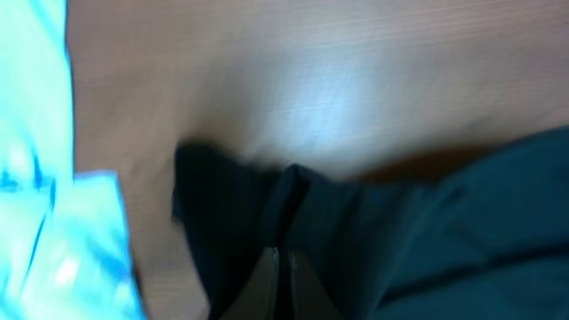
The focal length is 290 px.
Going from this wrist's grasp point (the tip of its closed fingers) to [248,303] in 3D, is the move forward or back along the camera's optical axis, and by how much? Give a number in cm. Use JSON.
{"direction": "back", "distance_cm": 3.3}

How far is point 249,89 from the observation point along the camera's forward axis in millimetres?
289

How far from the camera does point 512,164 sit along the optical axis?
306 millimetres

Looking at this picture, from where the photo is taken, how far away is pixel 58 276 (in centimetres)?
27.5

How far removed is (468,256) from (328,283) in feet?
0.548

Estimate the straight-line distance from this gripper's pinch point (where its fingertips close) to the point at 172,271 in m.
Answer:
0.253

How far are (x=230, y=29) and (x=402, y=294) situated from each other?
0.332m

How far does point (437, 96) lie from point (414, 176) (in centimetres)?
8.6

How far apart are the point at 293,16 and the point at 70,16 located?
215 mm

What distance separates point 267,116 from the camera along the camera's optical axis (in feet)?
0.959

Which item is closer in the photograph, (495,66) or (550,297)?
(495,66)

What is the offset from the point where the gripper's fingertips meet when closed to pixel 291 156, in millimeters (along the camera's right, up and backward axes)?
(7, 38, -202)

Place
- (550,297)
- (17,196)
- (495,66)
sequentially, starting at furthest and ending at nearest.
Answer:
(550,297) → (495,66) → (17,196)

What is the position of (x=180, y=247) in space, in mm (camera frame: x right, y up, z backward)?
(-110, -91, -301)

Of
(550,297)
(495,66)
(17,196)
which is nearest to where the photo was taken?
(17,196)

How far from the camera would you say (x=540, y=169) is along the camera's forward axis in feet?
1.010

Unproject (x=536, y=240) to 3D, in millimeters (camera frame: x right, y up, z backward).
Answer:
(279, -89, -318)

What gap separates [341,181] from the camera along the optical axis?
302 mm

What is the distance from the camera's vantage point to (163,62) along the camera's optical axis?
0.283 metres

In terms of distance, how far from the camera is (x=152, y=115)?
0.287 metres

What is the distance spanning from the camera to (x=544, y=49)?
0.298 metres

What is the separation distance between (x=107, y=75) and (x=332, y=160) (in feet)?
0.784

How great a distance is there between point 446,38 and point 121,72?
0.329 metres

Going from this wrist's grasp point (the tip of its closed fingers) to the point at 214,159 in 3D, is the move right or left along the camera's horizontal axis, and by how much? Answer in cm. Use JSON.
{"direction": "left", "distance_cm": 7.1}

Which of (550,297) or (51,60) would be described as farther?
(550,297)

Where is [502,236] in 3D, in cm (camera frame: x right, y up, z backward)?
(24.1, -8.4, -31.7)
